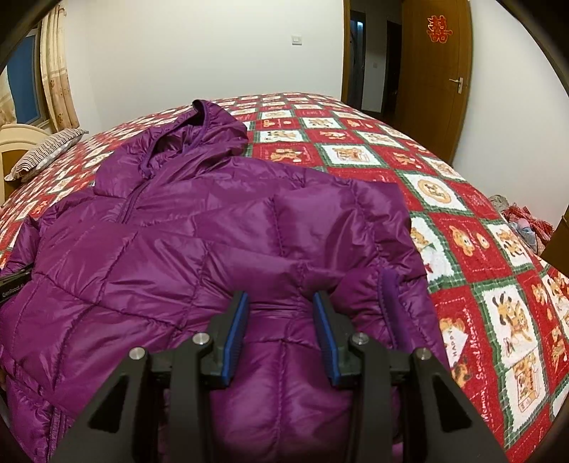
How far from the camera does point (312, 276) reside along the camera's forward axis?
0.395ft

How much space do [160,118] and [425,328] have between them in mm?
1000

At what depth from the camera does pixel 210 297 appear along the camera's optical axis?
117 millimetres

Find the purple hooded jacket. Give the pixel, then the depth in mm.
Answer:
[213,228], 143 mm

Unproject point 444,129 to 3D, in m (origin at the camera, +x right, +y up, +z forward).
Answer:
(1.486, 1.011, 1.327)

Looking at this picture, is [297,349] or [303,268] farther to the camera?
[303,268]

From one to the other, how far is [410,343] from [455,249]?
127mm

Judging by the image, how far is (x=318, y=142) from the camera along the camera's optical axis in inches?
12.85

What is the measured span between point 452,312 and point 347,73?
222.4 cm

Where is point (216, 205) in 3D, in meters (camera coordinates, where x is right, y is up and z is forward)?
(-0.049, 0.030, 0.166)

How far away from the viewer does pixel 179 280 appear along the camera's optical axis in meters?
0.117

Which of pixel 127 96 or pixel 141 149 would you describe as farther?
pixel 127 96

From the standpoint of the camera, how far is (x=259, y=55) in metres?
1.334

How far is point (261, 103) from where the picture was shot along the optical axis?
2.211 ft

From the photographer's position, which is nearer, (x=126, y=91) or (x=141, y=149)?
(x=141, y=149)

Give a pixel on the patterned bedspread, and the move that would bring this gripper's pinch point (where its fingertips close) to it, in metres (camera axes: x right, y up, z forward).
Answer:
[462,228], offset (0.198, 0.053, 0.045)

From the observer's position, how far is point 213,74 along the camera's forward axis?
4.527 ft

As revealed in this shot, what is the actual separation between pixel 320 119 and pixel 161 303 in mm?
487

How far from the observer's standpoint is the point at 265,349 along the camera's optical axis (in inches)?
3.80
